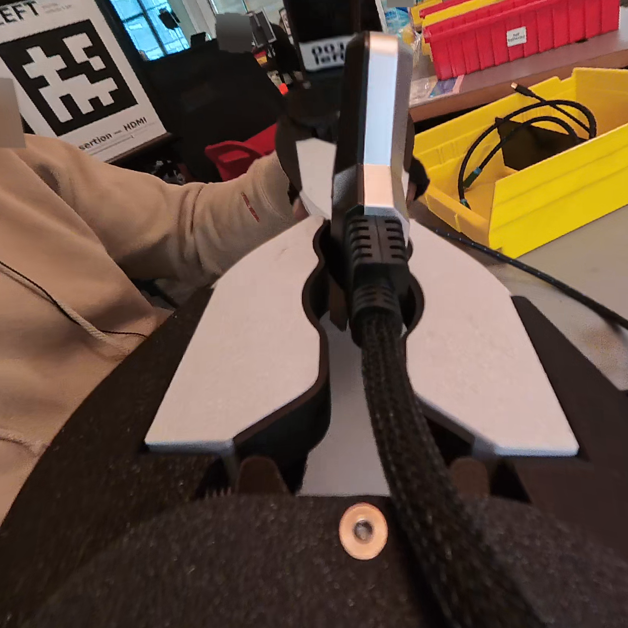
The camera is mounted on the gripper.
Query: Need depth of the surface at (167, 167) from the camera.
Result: 975 mm
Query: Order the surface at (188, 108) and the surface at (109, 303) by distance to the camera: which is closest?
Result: the surface at (109, 303)
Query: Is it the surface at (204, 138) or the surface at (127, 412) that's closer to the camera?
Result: the surface at (127, 412)
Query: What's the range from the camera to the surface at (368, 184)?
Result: 97 mm
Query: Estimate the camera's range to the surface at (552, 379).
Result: 72 mm
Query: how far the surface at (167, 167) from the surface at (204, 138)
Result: 229 mm
